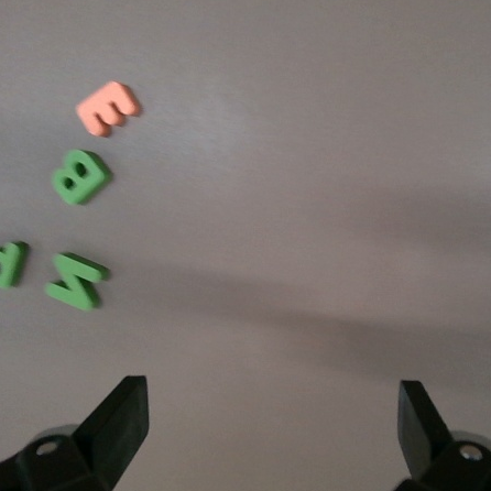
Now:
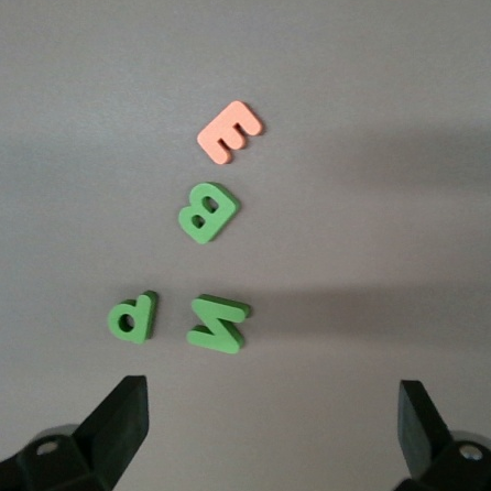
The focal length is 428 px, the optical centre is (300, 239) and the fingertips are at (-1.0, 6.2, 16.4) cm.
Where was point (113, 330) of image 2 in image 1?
out of view
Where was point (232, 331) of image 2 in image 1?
[88, 290]
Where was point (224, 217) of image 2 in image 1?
[93, 184]
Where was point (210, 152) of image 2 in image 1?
[86, 123]
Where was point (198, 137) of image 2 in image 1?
[76, 107]
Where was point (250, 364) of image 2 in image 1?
[101, 325]
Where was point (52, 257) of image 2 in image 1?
out of view
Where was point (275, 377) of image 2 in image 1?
[123, 340]
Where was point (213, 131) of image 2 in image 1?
[89, 104]
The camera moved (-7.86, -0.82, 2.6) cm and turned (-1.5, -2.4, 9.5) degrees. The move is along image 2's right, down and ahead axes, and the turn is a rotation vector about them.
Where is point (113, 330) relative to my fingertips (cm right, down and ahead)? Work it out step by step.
Match in image 1: out of view, so can't triangulate
Depth by eye ≈ 25.7 cm
Right of the camera = (x − centre x) × depth / focal length = (113 − 300) × 25.7 / 428 = -11.2 cm
Down from the camera = (y − centre y) × depth / focal length = (330 − 239) × 25.7 / 428 = 5.5 cm
Offset = (right, down, depth) − fingertips = (-11.2, 5.5, 25.7) − (-1.0, 6.2, 16.4) = (-10.2, -0.7, 9.3) cm
Between the fingers? no
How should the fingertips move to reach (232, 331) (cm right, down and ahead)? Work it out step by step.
Match in image 1: (88, 290)
Lens distortion: small
Without the rotation = (88, 290) rotated by (1.5, 2.4, -9.5) degrees = (121, 310)
Disparity in x = 121 − 232 = -111 px
Pixels from centre = 121 − 300 = -179 px
Depth = (focal length × move right − pixels from centre × move ahead) / disparity = (428 × (-7.86) − (-179) × 2.6) / (-111) = (-3364.08 − (-465.4)) / (-111) = -2898.68 / (-111) = 26.1 cm
Right of the camera = (x − centre x) × depth / focal length = (232 − 300) × 26.1 / 428 = -4.1 cm
Down from the camera = (y − centre y) × depth / focal length = (331 − 239) × 26.1 / 428 = 5.6 cm
Offset = (right, down, depth) − fingertips = (-4.1, 5.6, 26.1) − (-1.0, 6.2, 16.4) = (-3.1, -0.6, 9.7) cm
Between the fingers? no
